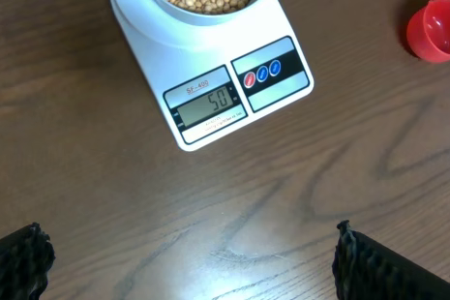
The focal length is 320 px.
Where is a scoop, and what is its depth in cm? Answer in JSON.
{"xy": [439, 30], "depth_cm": 34.0}
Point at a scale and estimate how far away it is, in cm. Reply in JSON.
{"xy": [226, 70], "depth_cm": 30.3}
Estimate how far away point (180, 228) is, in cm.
30.9
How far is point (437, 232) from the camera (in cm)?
34.0
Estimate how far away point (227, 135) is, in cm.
32.1
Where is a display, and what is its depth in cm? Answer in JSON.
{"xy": [214, 102], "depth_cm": 30.2}
